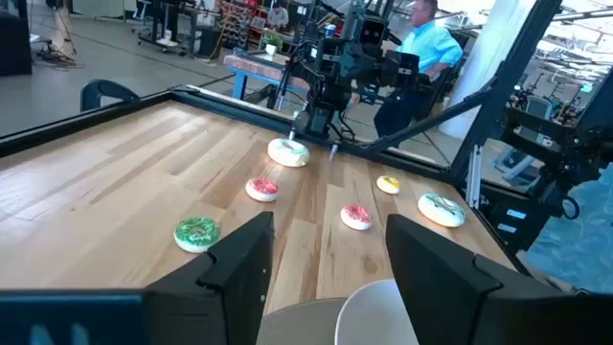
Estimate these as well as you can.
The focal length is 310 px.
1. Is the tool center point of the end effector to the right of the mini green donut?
Yes.
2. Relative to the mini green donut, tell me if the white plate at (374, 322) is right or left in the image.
right
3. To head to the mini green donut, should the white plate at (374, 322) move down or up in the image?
up
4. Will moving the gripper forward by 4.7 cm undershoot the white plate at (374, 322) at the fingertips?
Yes.
